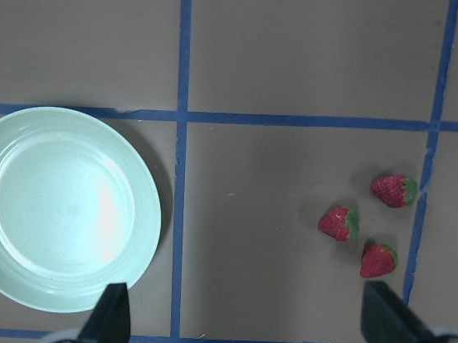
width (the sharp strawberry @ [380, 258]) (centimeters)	3.2
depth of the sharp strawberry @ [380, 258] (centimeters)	36.5
